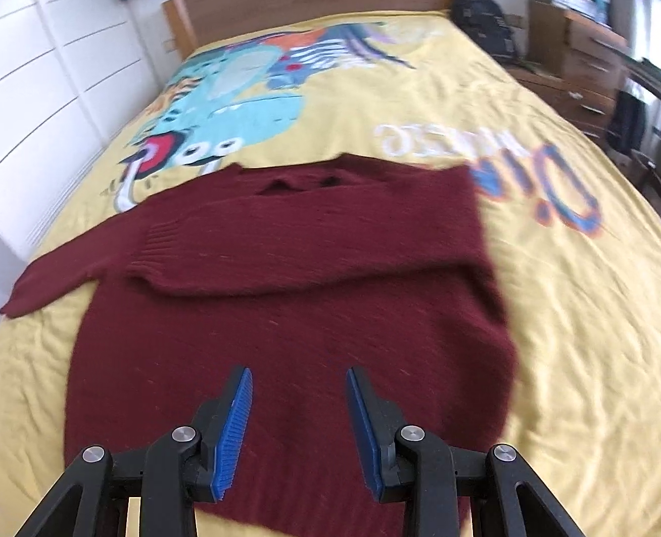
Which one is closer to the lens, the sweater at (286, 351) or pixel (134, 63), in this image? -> sweater at (286, 351)
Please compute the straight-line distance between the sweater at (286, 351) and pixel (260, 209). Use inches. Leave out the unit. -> 7.8
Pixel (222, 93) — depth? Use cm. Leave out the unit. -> 84.6
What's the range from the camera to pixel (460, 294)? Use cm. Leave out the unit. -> 27.7
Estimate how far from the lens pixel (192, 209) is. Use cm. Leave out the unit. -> 41.3
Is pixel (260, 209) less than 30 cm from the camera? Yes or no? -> no
